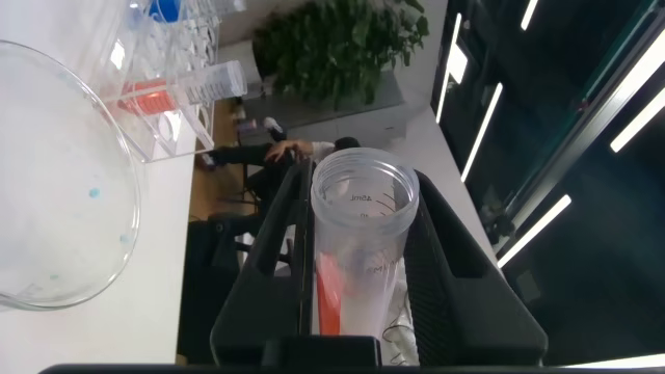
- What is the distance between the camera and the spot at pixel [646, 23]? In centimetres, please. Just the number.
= 237.5
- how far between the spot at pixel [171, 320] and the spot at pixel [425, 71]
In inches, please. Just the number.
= 154.7
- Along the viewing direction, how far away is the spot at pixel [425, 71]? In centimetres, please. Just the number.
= 376.0
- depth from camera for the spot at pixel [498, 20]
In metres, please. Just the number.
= 4.034
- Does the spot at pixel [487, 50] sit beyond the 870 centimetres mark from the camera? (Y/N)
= N
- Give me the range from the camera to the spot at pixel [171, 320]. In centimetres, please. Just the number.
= 32.6
